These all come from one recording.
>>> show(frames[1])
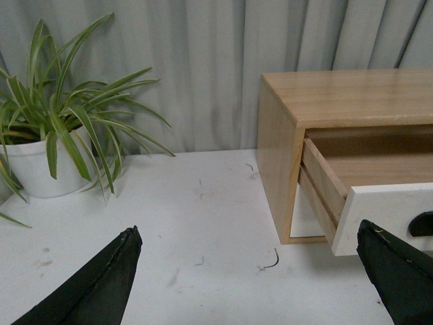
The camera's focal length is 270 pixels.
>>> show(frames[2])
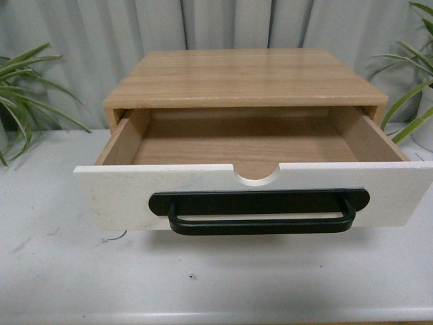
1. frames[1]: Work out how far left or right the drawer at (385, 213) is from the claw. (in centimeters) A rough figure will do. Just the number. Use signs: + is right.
+14
